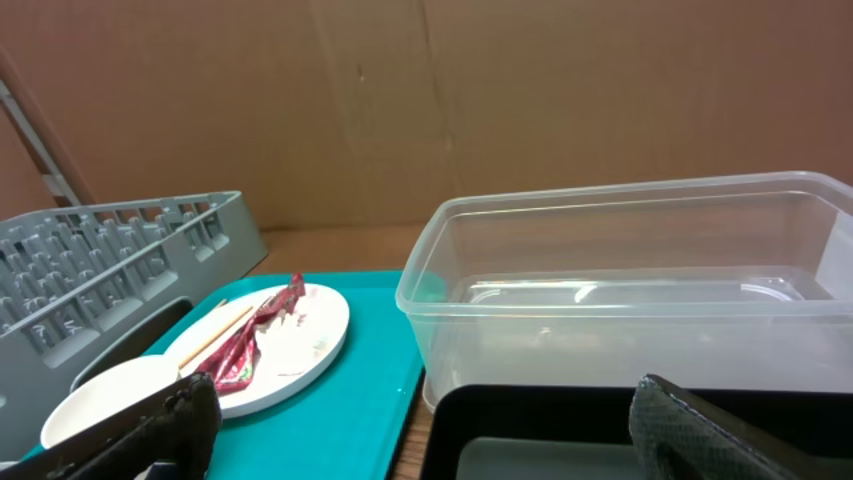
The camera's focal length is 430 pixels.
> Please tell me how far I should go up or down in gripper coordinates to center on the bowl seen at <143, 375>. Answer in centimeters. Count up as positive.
-13.4
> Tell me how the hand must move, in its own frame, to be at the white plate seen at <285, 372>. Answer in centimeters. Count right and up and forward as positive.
(-12.4, -19.8, 22.9)
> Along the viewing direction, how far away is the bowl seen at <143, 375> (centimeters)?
29.0
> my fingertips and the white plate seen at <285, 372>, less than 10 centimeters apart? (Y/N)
N
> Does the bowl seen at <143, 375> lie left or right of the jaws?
left
